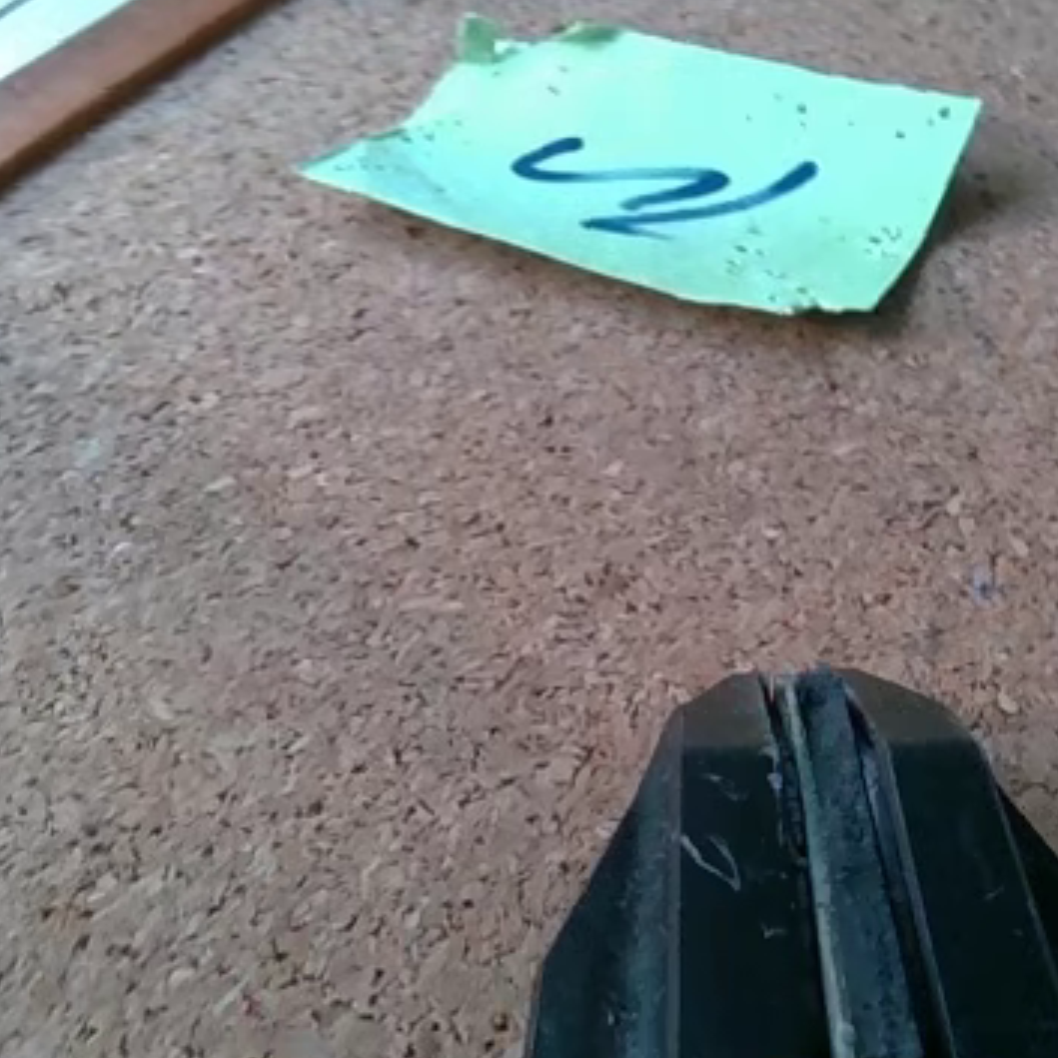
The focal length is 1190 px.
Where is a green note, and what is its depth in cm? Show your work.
Position in the image: (702, 175)
Edges: (412, 116), (929, 218)
Apparent span = √((929 − 412)² + (218 − 116)²) = 527 px
True span ≈ 7.7 cm
Distance = focal length × true span ÷ apparent span = 1190 × 7.7 ÷ 527 = 17.4 cm
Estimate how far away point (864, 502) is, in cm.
12.8
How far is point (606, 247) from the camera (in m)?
0.15
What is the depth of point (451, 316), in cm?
14.7
